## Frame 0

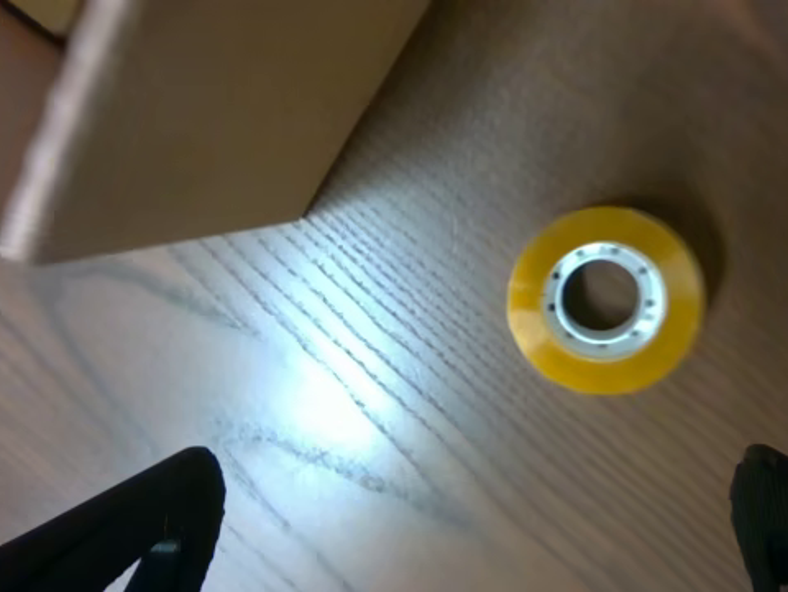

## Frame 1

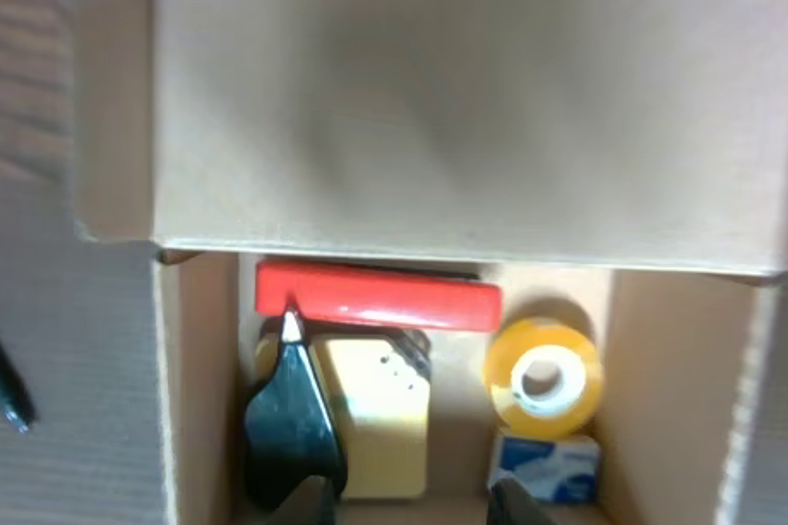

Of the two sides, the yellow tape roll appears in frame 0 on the right.
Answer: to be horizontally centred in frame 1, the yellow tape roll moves left.
